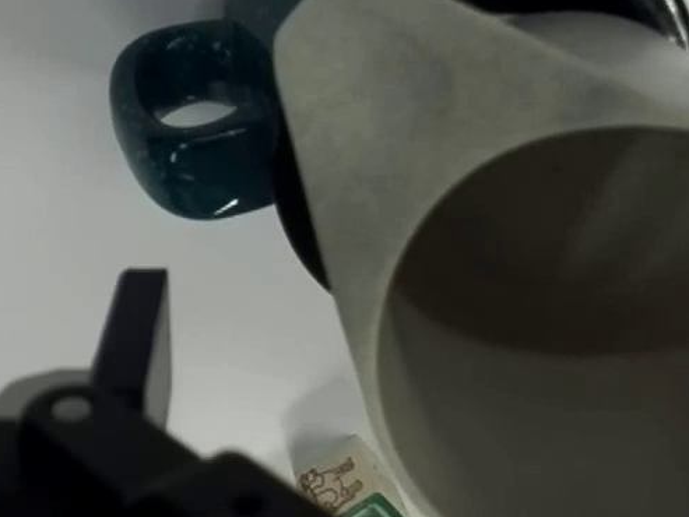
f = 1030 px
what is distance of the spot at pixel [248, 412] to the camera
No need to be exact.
0.39 m
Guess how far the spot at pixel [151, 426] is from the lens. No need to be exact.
0.11 m
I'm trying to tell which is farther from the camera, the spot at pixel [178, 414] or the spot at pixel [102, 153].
The spot at pixel [178, 414]
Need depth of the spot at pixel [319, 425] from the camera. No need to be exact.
0.40 m
